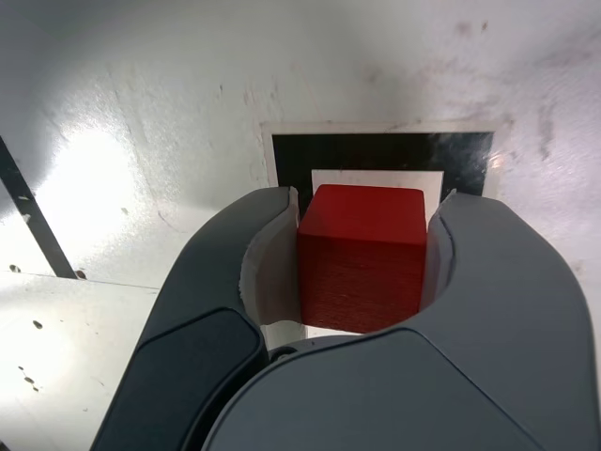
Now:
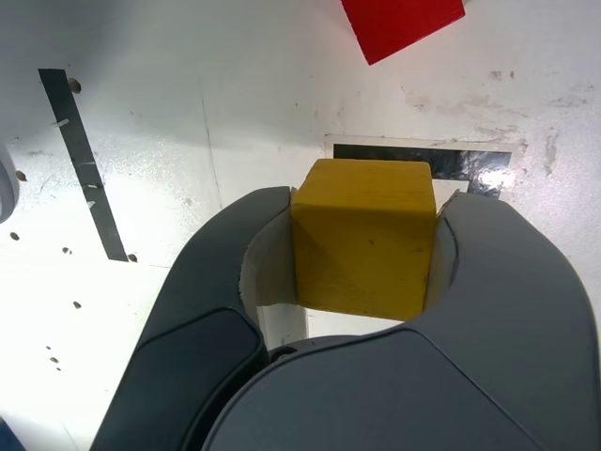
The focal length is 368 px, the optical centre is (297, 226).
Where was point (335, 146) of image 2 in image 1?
[274, 136]
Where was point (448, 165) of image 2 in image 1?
[414, 153]
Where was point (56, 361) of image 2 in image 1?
[31, 381]
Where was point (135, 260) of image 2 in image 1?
[84, 277]
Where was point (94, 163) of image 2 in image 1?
[19, 173]
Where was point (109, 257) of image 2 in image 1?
[57, 275]
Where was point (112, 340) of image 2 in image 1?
[79, 360]
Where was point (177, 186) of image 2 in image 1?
[109, 193]
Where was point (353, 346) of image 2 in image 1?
on the gripper
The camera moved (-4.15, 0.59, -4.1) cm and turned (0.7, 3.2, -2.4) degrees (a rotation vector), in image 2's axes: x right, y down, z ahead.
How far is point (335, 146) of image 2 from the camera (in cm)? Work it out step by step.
In image 1: (274, 136)
Lens distortion: small
With the camera's turn undone = (274, 136) rotated by (-0.7, -3.2, 2.4) degrees = (257, 139)
Shift in x = 257 - 335 = -78 px
Pixels from centre = 257 - 297 = -40 px
Depth = (focal length * move right - pixels from centre * move ahead) / shift = (368 * (-4.15) - (-40) * (-4.1)) / (-78) = (-1527.2 - 164) / (-78) = -1691.2 / (-78) = 21.7 cm
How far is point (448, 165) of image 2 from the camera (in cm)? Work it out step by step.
In image 1: (414, 153)
Lens distortion: small
With the camera's turn undone = (414, 153) rotated by (-0.7, -3.2, 2.4) degrees = (394, 163)
Shift in x = 394 - 448 = -54 px
Pixels from centre = 394 - 297 = 97 px
Depth = (focal length * move right - pixels from centre * move ahead) / shift = (368 * (-4.15) - 97 * (-4.1)) / (-54) = (-1527.2 - (-397.7)) / (-54) = -1129.5 / (-54) = 20.9 cm
